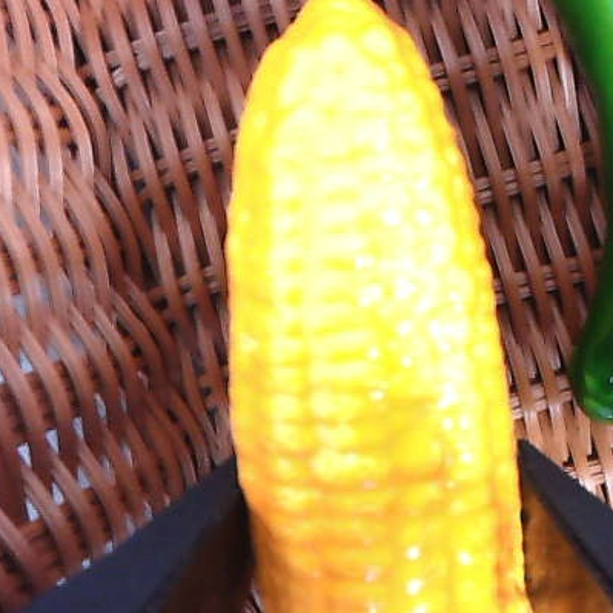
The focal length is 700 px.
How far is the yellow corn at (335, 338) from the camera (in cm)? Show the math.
Real size ≈ 3.7 cm
Edge pixels: (230, 354), (496, 316)
Apparent size = √((496 - 230)² + (354 - 316)²) = 269 px
Depth = focal length × real size / apparent size = 700 × 3.7 / 269 = 9.6 cm
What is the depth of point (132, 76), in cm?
14.4
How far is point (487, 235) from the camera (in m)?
0.150
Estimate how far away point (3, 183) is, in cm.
12.5
